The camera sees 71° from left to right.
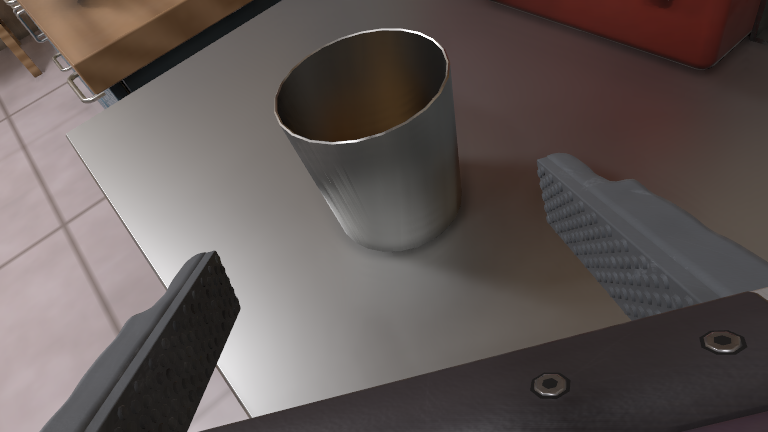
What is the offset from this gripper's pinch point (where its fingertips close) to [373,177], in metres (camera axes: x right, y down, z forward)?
(-0.004, -0.024, 0.056)

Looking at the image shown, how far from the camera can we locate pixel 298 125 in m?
0.276

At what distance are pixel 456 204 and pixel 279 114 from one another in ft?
0.342

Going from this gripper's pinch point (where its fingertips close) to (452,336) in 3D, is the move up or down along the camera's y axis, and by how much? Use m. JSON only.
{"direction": "down", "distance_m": 0.049}

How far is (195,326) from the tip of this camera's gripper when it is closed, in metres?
0.066

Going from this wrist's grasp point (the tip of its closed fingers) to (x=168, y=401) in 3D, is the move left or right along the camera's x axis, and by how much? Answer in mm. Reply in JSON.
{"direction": "left", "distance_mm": 52}

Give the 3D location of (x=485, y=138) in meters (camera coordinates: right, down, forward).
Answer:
(0.061, -0.047, 0.329)

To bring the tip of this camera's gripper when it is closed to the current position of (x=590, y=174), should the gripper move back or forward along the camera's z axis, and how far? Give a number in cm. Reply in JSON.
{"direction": "back", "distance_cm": 3.3}

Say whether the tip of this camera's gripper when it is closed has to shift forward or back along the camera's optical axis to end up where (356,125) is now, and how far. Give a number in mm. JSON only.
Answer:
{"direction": "forward", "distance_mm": 127}

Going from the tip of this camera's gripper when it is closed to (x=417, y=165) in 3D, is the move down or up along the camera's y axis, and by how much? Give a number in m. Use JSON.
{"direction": "up", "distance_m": 0.030}

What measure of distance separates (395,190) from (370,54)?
0.268 feet

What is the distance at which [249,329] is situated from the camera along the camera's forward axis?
28.1 cm

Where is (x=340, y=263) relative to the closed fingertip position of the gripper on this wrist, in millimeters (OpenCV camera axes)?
(-23, 19, 108)

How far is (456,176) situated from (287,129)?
0.301 ft

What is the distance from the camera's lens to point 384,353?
0.832ft

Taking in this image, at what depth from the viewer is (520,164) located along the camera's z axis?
30.9 centimetres

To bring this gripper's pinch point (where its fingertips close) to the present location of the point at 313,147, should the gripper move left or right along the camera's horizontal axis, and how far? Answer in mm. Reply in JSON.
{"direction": "left", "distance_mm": 30}

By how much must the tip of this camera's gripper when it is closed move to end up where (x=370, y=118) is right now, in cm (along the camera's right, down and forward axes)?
(-0.7, -6.3, 12.7)

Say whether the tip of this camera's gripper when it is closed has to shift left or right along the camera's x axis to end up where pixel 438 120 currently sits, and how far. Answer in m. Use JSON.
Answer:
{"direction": "right", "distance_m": 0.024}

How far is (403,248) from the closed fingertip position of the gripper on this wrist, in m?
0.103
